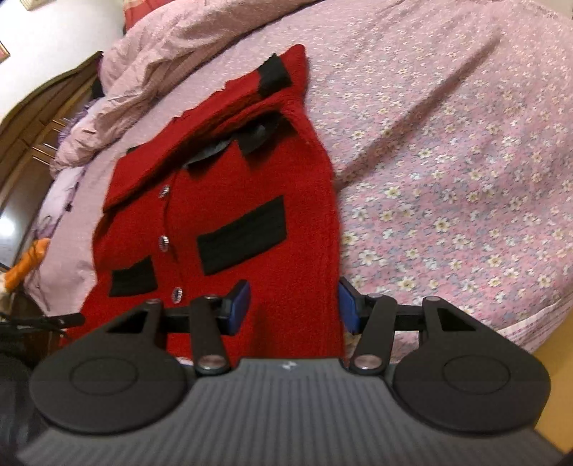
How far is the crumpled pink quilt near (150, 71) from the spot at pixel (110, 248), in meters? 0.63m.
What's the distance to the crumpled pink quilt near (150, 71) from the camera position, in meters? 0.67m.
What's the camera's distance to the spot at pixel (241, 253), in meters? 0.24m.
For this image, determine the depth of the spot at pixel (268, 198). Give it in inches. 10in.
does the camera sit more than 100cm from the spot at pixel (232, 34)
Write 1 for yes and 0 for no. 0
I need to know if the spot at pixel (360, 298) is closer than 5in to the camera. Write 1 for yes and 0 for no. 1
